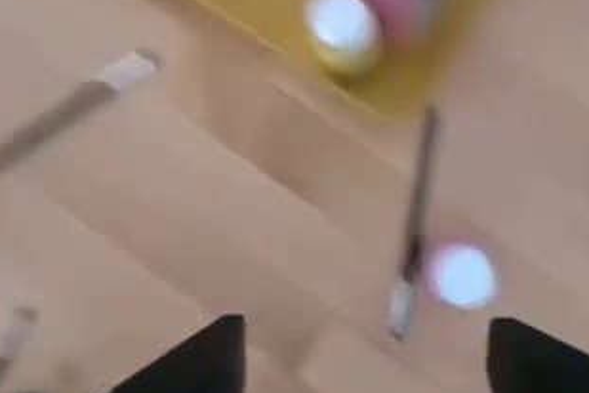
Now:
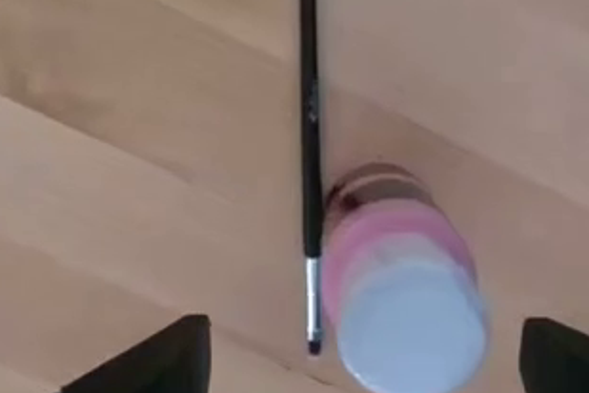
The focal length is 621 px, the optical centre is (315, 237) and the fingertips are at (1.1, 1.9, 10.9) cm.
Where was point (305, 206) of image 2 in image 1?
[404, 253]
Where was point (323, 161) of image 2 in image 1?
[420, 233]
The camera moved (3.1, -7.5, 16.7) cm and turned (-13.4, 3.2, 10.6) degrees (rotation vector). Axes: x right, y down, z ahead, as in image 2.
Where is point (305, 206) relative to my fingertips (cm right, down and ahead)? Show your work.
In image 1: (404, 253)
Lens distortion: small
Corrected for the turn = (404, 253) rotated by (13.4, -3.2, -10.6) degrees = (358, 93)
Disparity in y = 93 - 206 = -113 px
Pixels from centre = 93 - 237 = -144 px
Depth = (focal length * move down - pixels from centre * move ahead) / disparity = (621 * (-7.5) - (-144) * 16.7) / (-113) = (-4657.5 - (-2404.8)) / (-113) = -2252.7 / (-113) = 19.9 cm
Right of the camera = (x - centre x) * depth / focal length = (305 - 315) * 19.9 / 621 = -0.3 cm
Down from the camera = (y - centre y) * depth / focal length = (206 - 237) * 19.9 / 621 = -1.0 cm
Offset = (right, down, depth) - fingertips = (-0.3, -1.0, 19.9) - (1.1, 1.9, 10.9) = (-1.4, -2.9, 9.0) cm
Between the fingers? no
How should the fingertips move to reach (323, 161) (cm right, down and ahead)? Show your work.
In image 1: (420, 233)
Lens distortion: small
Corrected for the turn = (420, 233) rotated by (13.4, -3.2, -10.6) degrees = (371, 69)
Disparity in y = 69 - 161 = -92 px
Pixels from centre = 69 - 237 = -168 px
Depth = (focal length * move down - pixels from centre * move ahead) / disparity = (621 * (-7.5) - (-168) * 16.7) / (-92) = (-4657.5 - (-2805.6)) / (-92) = -1851.9 / (-92) = 20.1 cm
Right of the camera = (x - centre x) * depth / focal length = (323 - 315) * 20.1 / 621 = 0.3 cm
Down from the camera = (y - centre y) * depth / focal length = (161 - 237) * 20.1 / 621 = -2.5 cm
Offset = (right, down, depth) - fingertips = (0.3, -2.5, 20.1) - (1.1, 1.9, 10.9) = (-0.8, -4.4, 9.2) cm
Between the fingers? no
